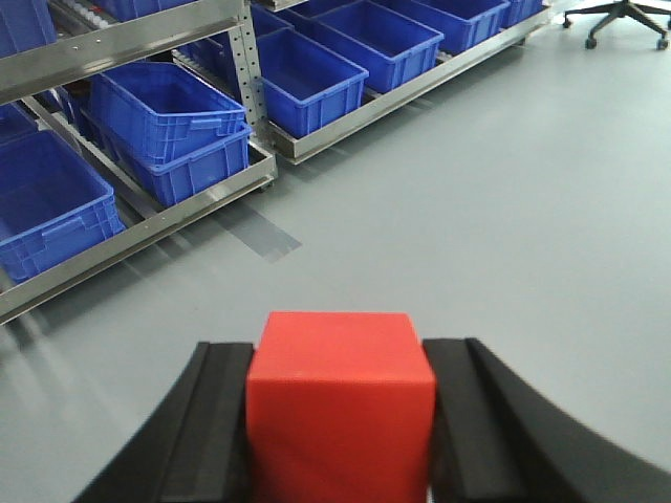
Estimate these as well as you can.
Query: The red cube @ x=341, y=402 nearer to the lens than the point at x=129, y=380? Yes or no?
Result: yes
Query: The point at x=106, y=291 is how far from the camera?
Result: about 163 centimetres
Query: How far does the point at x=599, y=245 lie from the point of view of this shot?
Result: about 161 centimetres
